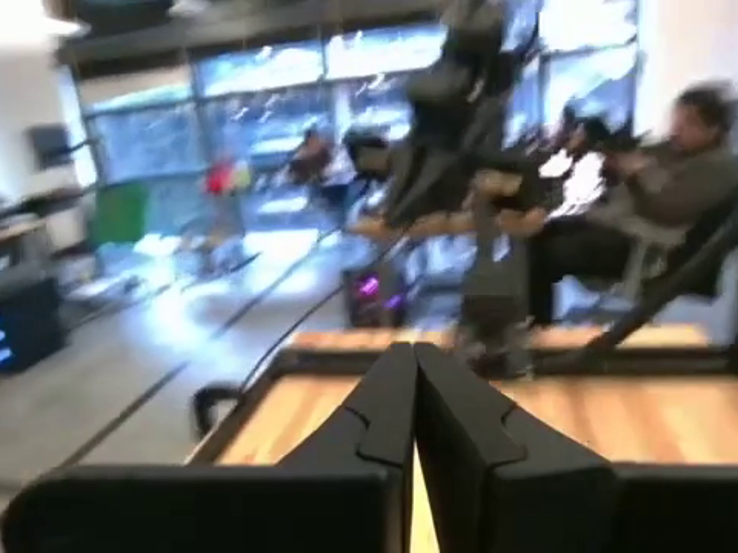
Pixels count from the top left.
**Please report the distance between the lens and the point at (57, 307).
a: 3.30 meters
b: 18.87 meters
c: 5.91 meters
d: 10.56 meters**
a

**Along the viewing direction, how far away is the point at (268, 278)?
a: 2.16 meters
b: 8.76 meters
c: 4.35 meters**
c

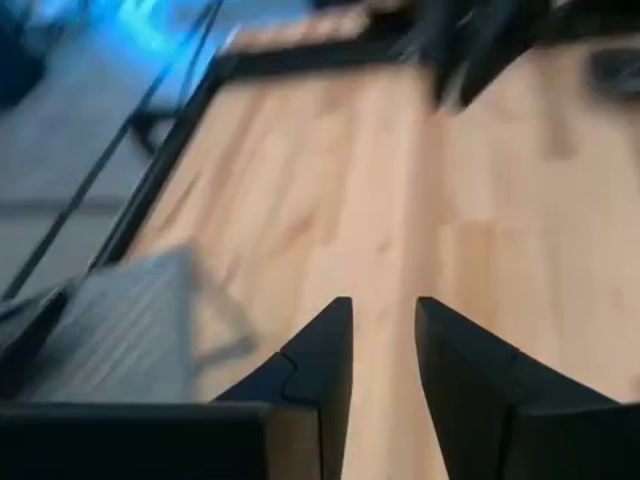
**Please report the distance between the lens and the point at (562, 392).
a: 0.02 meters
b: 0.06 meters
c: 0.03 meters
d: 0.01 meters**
b

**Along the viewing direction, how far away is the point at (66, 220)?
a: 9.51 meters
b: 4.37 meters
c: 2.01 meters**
c

